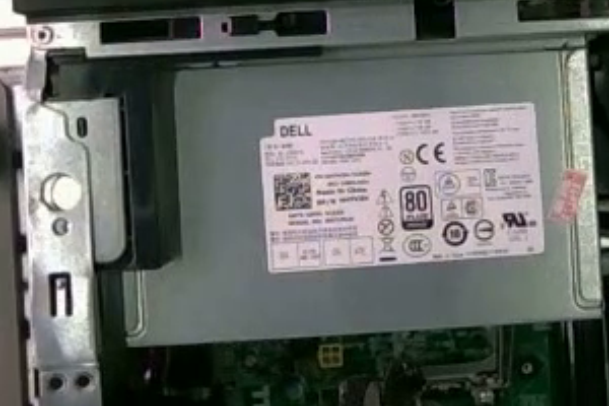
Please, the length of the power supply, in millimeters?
112

